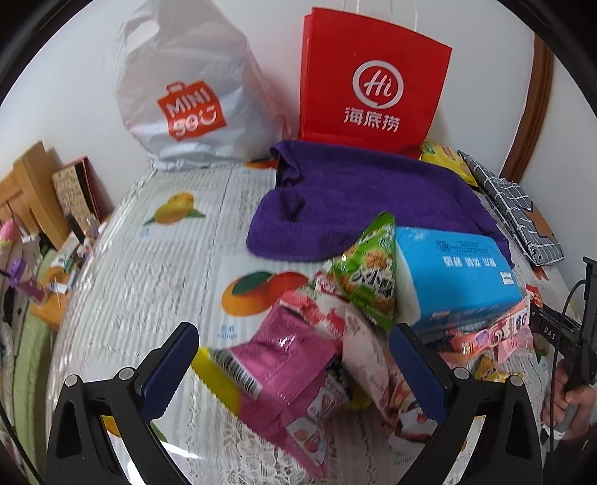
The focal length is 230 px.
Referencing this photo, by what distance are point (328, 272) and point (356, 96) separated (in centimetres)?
29.1

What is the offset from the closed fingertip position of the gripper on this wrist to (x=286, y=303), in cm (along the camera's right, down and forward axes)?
(-0.6, -0.2, 4.0)

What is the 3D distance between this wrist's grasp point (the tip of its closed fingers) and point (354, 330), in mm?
43

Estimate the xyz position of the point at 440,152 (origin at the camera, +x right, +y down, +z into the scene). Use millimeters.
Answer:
(308, -225, 374)

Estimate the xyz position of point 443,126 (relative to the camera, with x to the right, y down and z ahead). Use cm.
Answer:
(36.7, -32.8, 40.6)

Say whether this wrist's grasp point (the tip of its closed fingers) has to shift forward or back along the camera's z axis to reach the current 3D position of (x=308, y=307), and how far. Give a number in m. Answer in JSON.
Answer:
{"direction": "forward", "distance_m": 0.032}

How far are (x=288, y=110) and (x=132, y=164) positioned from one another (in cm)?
40.6

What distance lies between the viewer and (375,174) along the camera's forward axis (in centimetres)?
34.6

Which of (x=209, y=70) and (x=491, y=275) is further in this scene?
(x=209, y=70)

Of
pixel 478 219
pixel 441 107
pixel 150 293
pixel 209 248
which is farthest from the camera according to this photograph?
pixel 441 107

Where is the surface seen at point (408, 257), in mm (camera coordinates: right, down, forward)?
(87, -2, 161)

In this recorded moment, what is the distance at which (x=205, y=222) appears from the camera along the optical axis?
9.89 inches

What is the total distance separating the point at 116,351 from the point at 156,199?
0.217 meters

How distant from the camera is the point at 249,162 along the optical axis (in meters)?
0.347

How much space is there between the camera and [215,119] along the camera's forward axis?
26.6 cm

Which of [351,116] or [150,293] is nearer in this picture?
[150,293]

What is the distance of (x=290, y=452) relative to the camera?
8.9 centimetres

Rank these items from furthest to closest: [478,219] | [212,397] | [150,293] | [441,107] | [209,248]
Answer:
1. [441,107]
2. [478,219]
3. [209,248]
4. [150,293]
5. [212,397]

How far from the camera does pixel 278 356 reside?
0.110 m

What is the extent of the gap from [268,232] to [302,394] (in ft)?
0.482

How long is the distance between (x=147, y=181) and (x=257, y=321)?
12.13 inches

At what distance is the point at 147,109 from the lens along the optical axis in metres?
0.234

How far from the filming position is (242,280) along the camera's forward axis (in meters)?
0.206

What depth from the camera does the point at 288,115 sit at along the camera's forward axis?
403mm

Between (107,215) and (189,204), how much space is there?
0.514m

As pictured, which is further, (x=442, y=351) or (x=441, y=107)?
(x=441, y=107)

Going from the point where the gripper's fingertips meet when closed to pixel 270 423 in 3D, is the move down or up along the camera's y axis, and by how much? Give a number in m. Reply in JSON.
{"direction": "down", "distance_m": 0.048}
